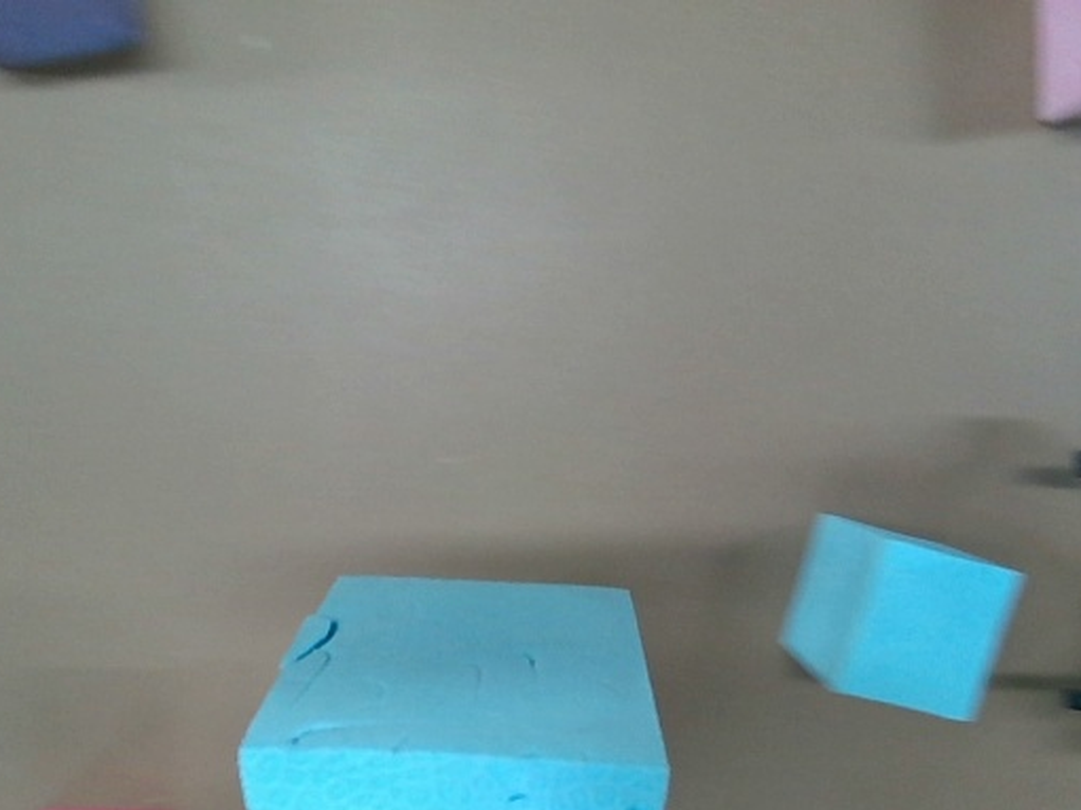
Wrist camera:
If the arm slides the held block at (449, 739) to the left in the image, does that move it away from or toward the resting block at (900, 616)?
away from
Dragging both straight at the camera, does the resting block at (900, 616) reach it after the held block at (449, 739)?
yes
If I put my fingers on the left side of the held block at (449, 739), from the camera's view, are they between the held block at (449, 739) and the resting block at (900, 616)?
no
